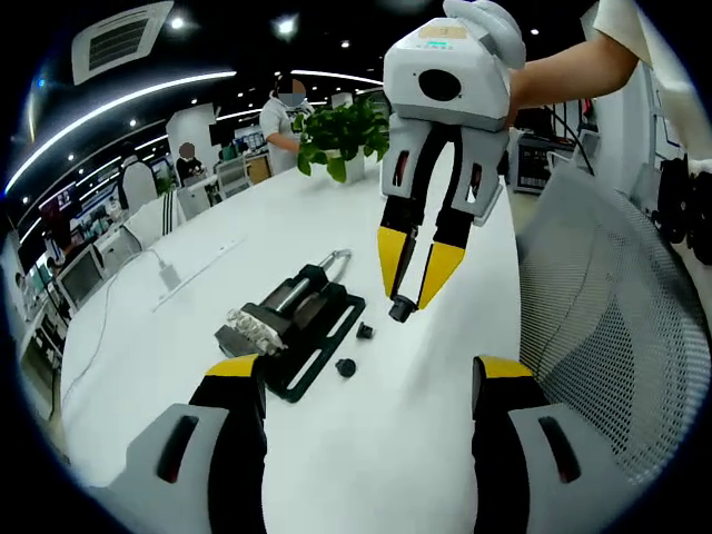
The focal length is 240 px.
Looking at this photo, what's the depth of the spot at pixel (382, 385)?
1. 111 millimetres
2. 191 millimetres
2.
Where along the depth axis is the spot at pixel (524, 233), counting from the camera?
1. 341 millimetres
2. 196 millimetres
1.
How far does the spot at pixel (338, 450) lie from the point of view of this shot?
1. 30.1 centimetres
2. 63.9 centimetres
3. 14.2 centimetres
3.
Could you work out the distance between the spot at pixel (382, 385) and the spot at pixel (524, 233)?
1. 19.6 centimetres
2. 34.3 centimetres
2.
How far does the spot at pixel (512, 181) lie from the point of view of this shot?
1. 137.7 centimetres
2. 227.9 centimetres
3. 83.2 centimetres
2.
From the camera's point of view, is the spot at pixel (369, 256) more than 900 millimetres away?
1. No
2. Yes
1.
